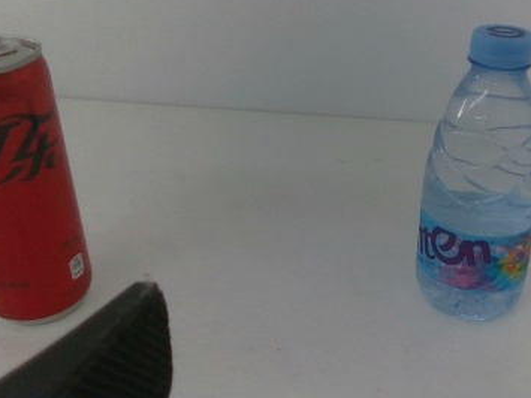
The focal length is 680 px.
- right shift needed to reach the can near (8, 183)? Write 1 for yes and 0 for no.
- 0
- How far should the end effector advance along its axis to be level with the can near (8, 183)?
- Approx. 20.4 centimeters.
